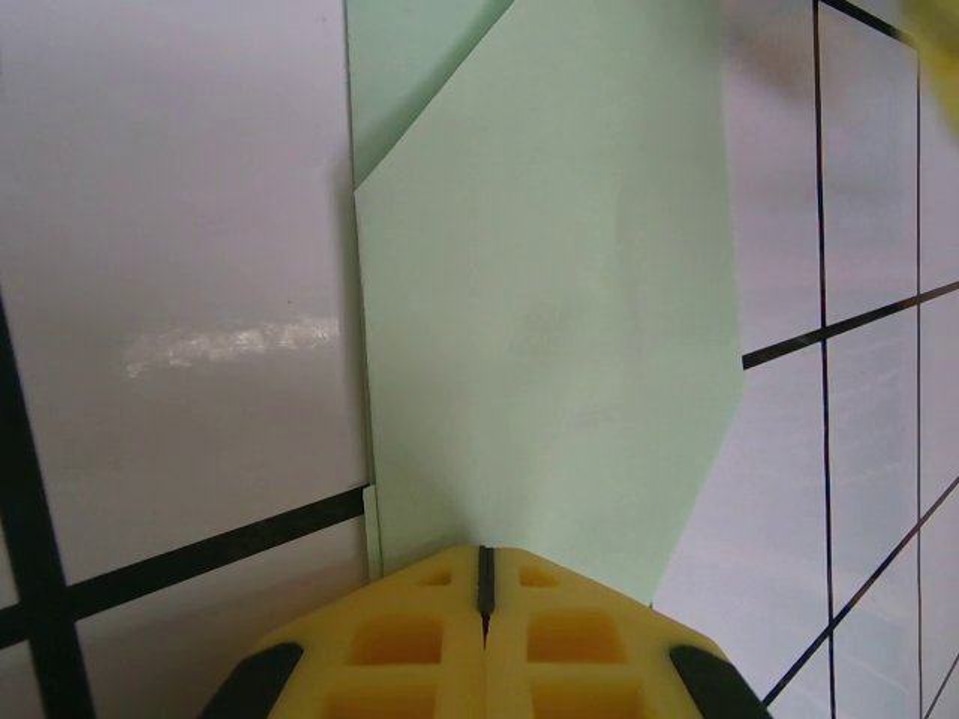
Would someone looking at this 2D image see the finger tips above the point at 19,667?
Yes.
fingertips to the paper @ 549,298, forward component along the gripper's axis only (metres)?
0.031 metres.
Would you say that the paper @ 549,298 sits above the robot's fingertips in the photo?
Yes.
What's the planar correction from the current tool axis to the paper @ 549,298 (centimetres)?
Right by 1.1 centimetres, up by 3.5 centimetres.
